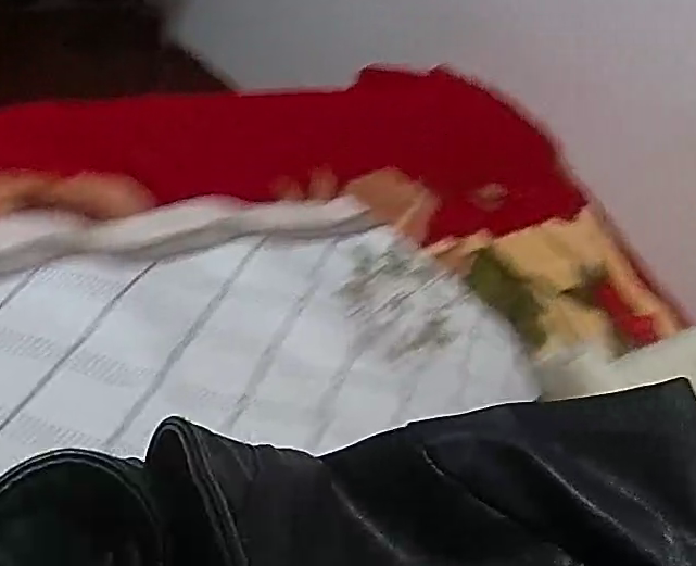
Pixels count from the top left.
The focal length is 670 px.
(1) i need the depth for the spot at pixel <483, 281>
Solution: It's 0.773 meters away.
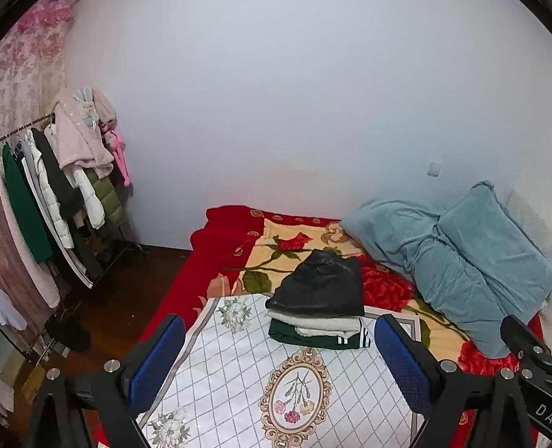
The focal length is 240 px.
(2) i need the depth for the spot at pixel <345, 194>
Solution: It's 1.451 meters away.
